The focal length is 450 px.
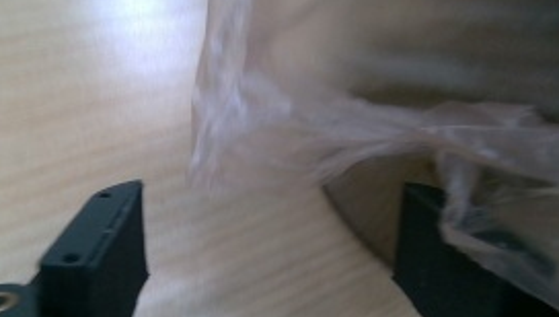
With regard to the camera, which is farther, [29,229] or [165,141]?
[165,141]

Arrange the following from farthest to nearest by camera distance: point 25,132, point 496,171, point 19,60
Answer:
point 19,60
point 25,132
point 496,171

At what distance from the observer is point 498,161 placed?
0.244 feet

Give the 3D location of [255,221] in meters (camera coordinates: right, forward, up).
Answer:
(-0.008, 0.142, -0.020)

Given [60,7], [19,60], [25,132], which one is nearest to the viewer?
[25,132]

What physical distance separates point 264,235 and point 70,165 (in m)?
0.07

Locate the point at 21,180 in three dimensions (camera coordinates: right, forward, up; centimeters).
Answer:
(-8.6, 14.0, -0.7)

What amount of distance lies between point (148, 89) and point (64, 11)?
0.07m

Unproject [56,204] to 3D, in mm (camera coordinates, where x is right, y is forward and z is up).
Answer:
(-72, 136, -15)

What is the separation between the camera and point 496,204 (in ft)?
0.24

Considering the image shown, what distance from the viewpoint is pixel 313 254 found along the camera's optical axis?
13.7 centimetres

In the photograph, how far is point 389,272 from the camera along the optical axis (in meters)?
0.14

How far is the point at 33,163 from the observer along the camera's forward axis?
144 millimetres

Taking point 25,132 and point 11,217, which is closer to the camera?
point 11,217

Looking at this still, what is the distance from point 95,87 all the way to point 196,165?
5.6cm

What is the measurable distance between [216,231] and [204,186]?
1.7cm

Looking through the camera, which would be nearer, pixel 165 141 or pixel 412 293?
pixel 412 293

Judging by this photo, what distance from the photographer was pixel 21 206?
0.440 feet

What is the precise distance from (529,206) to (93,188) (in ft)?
0.40

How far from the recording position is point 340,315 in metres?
0.13

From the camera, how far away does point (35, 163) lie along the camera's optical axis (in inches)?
5.69

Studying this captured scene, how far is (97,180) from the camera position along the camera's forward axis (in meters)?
0.14

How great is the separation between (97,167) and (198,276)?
5.3 centimetres
